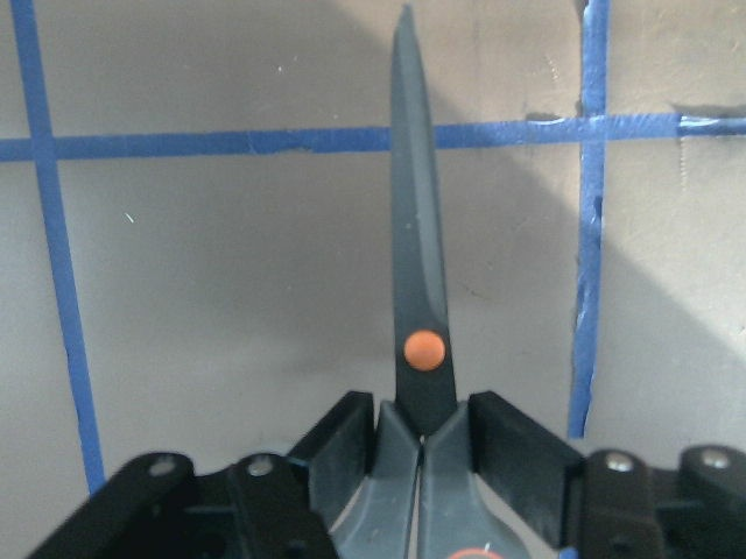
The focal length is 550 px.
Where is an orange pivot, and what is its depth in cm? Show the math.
Location: (423, 346)
Endpoints: (424, 330), (424, 372)
Span in pixels = 372 - 330 = 42 px
Real span ≈ 1.1 cm
Distance from the camera = focal length × real span / span in pixels = 550 × 1.1 / 42 = 14.4 cm
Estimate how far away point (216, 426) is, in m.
0.27
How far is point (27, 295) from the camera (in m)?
0.26
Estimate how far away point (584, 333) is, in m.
0.25
